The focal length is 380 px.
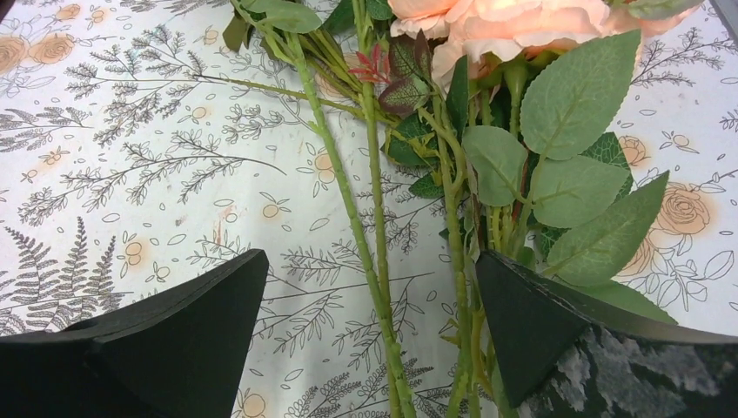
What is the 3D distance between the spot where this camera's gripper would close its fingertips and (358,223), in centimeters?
5.1

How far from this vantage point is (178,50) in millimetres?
267

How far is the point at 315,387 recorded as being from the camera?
17.0cm

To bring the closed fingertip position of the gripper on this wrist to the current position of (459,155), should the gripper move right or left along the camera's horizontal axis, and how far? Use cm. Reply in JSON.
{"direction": "right", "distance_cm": 4.4}

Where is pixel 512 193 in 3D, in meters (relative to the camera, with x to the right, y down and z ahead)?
(0.059, -0.007, 0.158)

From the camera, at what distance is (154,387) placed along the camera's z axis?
0.076 m

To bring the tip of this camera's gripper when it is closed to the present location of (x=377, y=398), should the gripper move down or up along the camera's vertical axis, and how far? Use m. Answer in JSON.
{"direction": "down", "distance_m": 0.066}

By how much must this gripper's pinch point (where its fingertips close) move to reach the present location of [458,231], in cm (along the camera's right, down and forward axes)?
(4.3, -0.8, 3.5)

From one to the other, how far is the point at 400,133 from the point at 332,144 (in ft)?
0.138

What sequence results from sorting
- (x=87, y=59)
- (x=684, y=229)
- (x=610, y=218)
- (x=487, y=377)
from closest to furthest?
(x=610, y=218), (x=487, y=377), (x=684, y=229), (x=87, y=59)

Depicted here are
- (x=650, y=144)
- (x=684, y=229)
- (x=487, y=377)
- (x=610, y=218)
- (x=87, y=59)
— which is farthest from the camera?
(x=87, y=59)

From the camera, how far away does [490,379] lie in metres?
0.156

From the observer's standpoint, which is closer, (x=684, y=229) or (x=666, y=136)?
(x=684, y=229)

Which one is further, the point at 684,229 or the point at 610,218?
the point at 684,229

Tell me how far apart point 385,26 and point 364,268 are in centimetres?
14.3

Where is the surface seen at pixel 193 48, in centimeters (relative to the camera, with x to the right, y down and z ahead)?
(-12.6, -11.4, 26.7)

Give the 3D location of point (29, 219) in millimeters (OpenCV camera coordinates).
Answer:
(-201, 6, 220)

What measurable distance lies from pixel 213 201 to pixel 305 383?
0.112 m

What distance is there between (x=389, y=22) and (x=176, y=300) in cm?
19.2

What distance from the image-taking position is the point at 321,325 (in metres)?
0.181

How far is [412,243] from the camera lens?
193 millimetres

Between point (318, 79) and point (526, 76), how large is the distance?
12.9 centimetres

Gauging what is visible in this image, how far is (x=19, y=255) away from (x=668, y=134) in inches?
14.56

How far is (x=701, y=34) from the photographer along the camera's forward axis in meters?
0.235

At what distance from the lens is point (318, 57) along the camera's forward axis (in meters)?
0.245

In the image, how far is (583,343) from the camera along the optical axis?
0.075 meters

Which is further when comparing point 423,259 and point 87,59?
point 87,59
